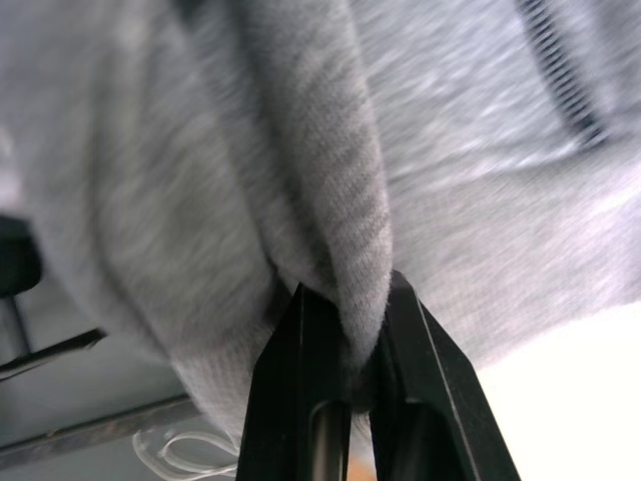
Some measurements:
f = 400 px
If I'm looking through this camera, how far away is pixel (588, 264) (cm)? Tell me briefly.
Depth: 9.8 cm.
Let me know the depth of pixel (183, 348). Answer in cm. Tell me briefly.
Pixel (183, 348) sits about 6.7 cm away.
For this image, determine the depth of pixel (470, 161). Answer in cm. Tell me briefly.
Roughly 8.4 cm from the viewpoint.
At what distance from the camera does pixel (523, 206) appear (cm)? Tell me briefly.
About 9.1 cm.
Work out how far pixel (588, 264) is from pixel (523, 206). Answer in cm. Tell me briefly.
2.6 cm or so.
